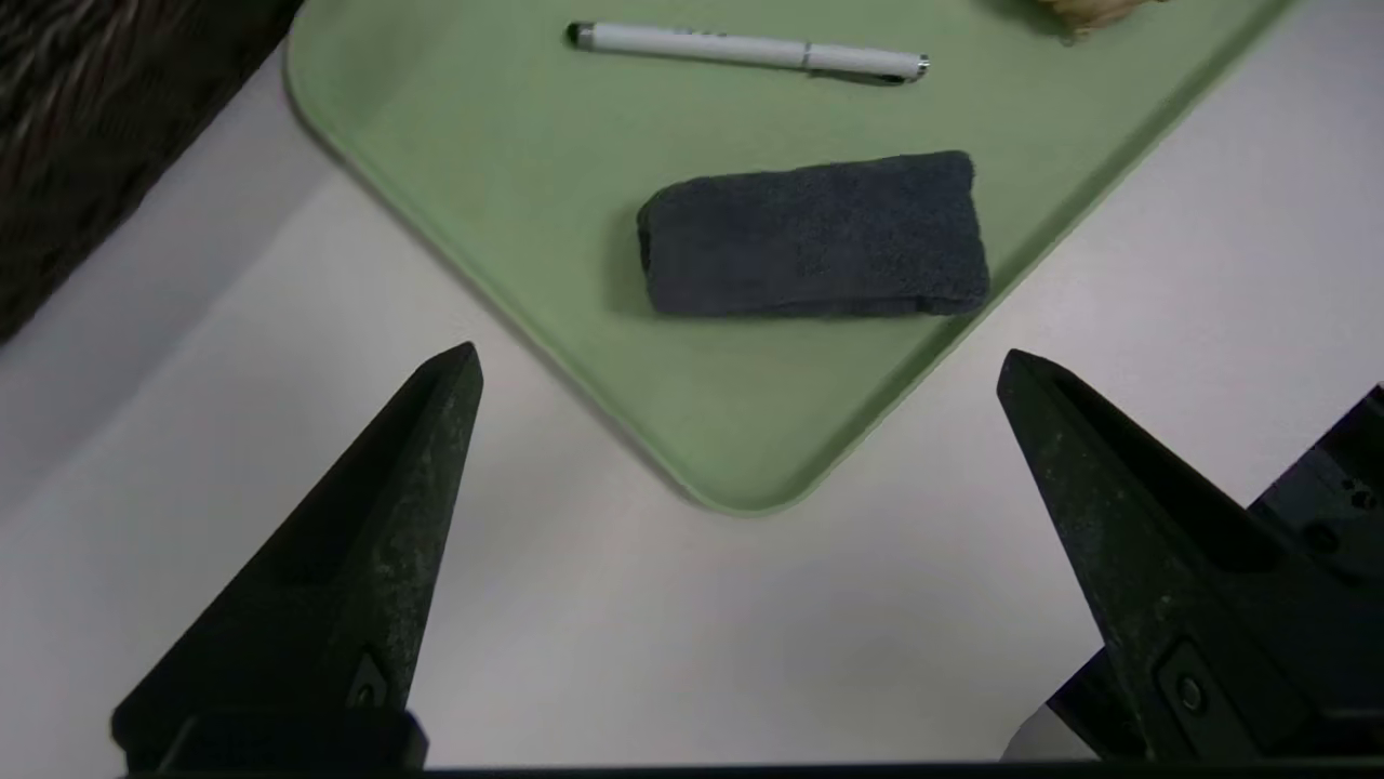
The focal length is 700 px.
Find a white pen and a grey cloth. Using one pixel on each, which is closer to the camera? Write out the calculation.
White pen: at (598, 36), depth ≈ 26.9 cm
Grey cloth: at (848, 236), depth ≈ 23.5 cm
Comparison: 23.5 < 26.9
Closer to the camera: grey cloth
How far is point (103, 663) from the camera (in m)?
0.292
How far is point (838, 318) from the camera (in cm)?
28.2
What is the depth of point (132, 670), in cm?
29.3
